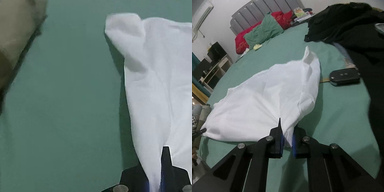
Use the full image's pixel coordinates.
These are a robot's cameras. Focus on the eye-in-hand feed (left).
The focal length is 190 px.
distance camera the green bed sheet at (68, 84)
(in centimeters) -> 18.5 cm
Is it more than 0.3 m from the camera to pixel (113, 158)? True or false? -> false
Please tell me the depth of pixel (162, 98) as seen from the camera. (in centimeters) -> 14.6 cm
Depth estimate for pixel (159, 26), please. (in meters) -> 0.217 m
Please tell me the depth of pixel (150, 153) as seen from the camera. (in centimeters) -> 10.7 cm
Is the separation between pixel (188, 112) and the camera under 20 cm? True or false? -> true
